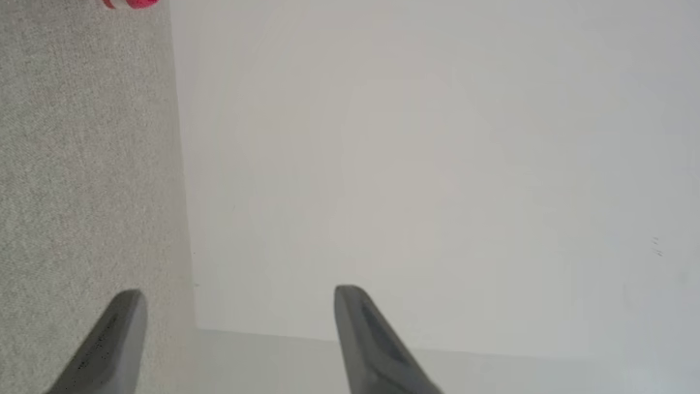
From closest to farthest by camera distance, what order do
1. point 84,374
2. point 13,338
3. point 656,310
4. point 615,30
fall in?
point 84,374 → point 13,338 → point 615,30 → point 656,310

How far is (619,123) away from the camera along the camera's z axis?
0.633 meters

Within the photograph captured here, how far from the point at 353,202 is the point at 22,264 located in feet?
1.757

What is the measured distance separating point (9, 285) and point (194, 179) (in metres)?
0.520

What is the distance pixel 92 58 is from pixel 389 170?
47.9 centimetres

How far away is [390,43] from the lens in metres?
0.580

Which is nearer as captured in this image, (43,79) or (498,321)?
(43,79)

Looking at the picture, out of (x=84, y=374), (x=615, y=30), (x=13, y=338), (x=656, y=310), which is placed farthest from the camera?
(x=656, y=310)

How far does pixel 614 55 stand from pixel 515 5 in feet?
0.413

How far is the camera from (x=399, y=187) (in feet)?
2.196

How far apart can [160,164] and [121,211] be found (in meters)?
0.088

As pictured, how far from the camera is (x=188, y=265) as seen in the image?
438 mm

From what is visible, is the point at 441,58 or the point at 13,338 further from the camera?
the point at 441,58

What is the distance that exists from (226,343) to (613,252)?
617 mm

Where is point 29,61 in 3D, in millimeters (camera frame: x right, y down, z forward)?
(-119, -52, 160)

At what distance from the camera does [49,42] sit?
0.173 metres

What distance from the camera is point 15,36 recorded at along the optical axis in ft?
0.495

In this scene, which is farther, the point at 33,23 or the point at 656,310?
the point at 656,310

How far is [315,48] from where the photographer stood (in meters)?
0.580

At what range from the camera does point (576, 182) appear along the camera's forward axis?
66.9 centimetres

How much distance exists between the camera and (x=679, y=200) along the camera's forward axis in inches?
26.98

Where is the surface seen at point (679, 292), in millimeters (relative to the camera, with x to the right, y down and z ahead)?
(456, 136, 756)

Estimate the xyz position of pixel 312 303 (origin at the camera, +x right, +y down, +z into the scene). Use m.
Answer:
(-0.061, 0.174, 0.777)
